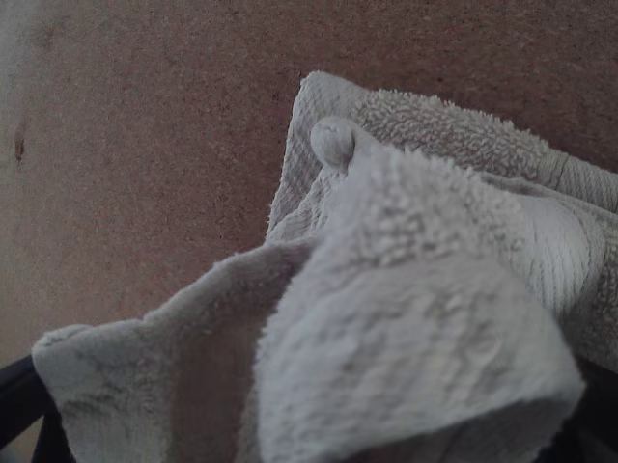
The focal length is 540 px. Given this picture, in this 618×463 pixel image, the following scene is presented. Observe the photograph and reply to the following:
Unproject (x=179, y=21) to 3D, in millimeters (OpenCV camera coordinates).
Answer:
(-53, -86, 184)

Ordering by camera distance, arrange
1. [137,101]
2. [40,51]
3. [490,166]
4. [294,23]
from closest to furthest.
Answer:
[490,166], [294,23], [137,101], [40,51]

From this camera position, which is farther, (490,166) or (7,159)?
(7,159)

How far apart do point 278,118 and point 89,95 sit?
0.375 ft

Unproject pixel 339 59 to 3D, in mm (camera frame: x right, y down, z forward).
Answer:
(7, -55, 149)

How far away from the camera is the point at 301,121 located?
128 millimetres

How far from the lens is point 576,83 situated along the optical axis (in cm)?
11.3

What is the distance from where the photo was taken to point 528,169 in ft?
0.353

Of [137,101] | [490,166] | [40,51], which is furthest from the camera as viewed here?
[40,51]

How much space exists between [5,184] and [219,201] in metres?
0.193

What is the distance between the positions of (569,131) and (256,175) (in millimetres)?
98

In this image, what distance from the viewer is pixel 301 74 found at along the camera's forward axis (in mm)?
157

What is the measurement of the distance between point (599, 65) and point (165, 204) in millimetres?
157

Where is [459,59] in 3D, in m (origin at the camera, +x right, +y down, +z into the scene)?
(0.038, -0.049, 0.130)

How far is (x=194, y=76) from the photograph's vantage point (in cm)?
18.1

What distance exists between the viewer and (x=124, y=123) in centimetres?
20.5

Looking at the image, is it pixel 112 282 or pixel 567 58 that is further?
pixel 112 282

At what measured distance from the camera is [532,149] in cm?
10.9

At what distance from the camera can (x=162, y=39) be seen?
0.623ft

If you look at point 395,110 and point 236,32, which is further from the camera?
point 236,32

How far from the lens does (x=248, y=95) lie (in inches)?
6.63

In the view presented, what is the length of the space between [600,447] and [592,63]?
93 millimetres
